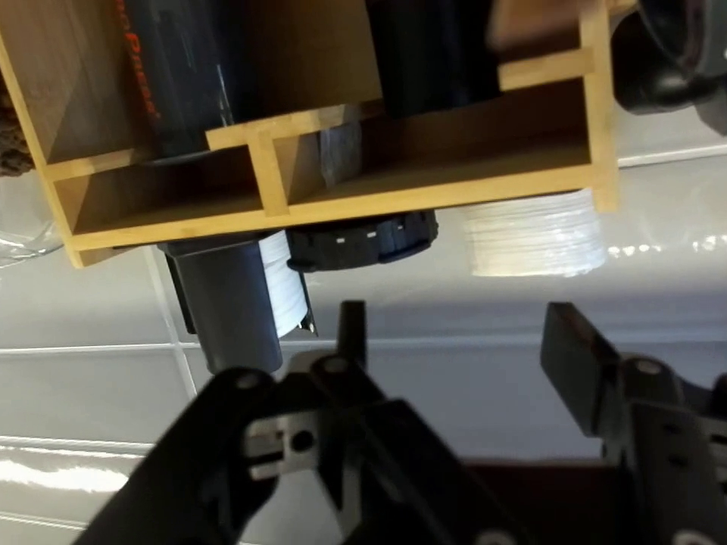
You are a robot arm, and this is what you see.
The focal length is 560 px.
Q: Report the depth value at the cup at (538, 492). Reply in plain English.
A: Depth: 8.9 cm.
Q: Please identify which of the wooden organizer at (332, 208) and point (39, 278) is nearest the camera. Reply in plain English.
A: The wooden organizer at (332, 208), it seems.
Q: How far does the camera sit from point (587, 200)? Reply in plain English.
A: Depth: 24.2 cm.
